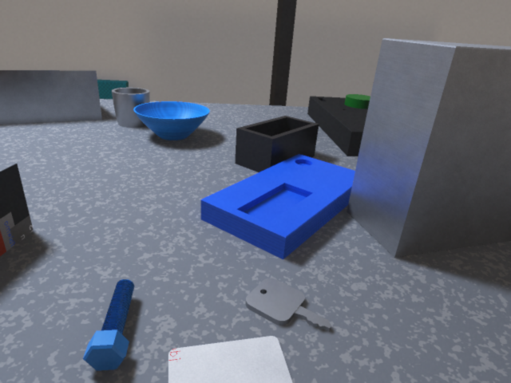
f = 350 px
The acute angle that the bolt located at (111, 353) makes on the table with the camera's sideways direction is 83°.
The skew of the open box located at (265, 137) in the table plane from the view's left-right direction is 51°.
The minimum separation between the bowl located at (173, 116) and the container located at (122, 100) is 0.9 cm.
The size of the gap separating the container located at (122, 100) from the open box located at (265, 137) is 17.6 cm.
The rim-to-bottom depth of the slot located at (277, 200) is 0.6 cm.
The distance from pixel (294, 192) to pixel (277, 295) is 12.2 cm.
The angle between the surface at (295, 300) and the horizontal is 0°.
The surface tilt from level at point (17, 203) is 90°.
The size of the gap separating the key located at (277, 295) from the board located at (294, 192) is 2.5 cm.
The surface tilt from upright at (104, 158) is 90°.
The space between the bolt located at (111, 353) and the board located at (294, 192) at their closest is 8.6 cm.
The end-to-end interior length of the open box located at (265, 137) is 7.9 cm.
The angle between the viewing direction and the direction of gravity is 64°.
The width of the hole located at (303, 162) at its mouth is 1.8 cm.
